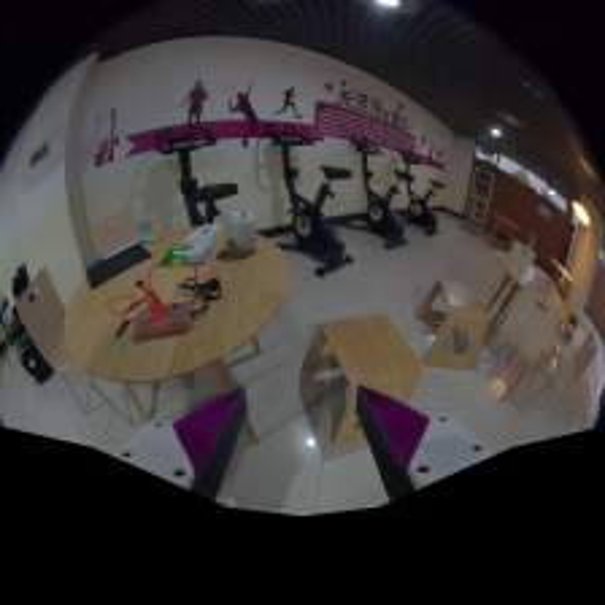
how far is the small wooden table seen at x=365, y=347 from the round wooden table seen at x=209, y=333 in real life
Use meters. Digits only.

0.679

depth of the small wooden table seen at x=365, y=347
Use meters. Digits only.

0.981

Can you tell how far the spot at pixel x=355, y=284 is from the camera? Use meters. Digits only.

2.195

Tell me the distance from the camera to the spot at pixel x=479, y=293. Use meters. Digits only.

2.359

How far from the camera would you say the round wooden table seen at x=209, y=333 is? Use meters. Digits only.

0.533

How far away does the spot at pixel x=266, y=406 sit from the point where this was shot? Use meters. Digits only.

1.191

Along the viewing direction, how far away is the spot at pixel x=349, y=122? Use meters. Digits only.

2.588

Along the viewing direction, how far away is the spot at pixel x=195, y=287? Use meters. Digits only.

0.636

